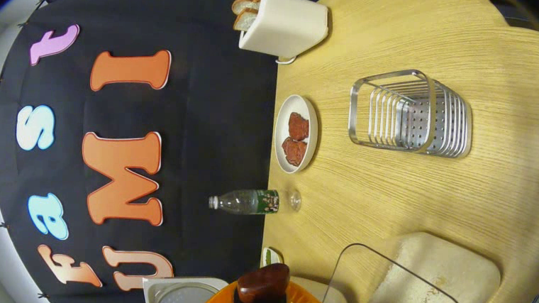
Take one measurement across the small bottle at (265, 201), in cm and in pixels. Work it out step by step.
Actual size ~ 22.3 cm
Edge pixels: (208, 201), (299, 201)
Size in pixels = 299 - 208 = 91 px
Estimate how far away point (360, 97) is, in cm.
33.0
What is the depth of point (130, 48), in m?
0.562
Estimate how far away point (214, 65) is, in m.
0.669
